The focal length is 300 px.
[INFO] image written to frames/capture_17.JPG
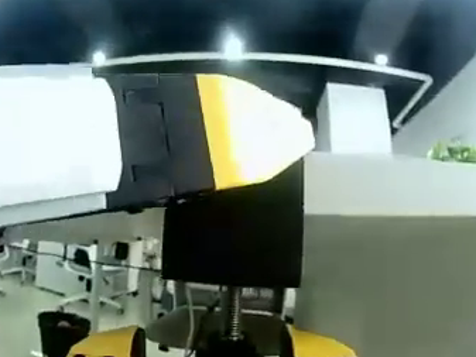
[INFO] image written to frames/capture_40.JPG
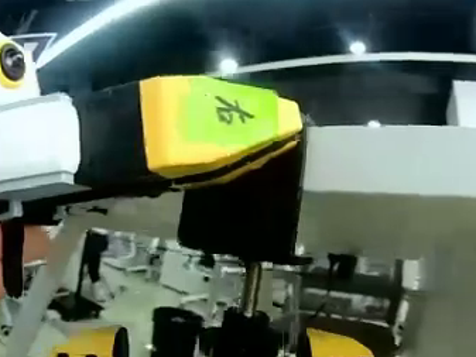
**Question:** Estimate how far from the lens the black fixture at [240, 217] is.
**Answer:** In this image, the depth of the black fixture at [240, 217] is roughly 0.11 meters.

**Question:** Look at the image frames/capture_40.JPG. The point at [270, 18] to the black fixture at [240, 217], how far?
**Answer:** The estimated distance from the black fixture at [240, 217] to the point at [270, 18] is 3.31 meters.

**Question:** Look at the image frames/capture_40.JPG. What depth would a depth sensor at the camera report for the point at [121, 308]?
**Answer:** The point at [121, 308] sits 2.12 meters from the camera.

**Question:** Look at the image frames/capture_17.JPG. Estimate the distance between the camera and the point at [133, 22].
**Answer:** The distance from the camera to the point at [133, 22] is 2.81 meters.

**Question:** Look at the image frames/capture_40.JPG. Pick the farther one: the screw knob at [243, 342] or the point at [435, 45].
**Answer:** Of the pair the screw knob at [243, 342] and the point at [435, 45], the one farther out is the point at [435, 45].

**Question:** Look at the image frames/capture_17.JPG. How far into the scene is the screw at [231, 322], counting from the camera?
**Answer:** The camera is separated from the screw at [231, 322] by 0.11 meters.

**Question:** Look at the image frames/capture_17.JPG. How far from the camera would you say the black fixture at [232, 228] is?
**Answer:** The black fixture at [232, 228] has a depth from the camera of 0.10 meters.

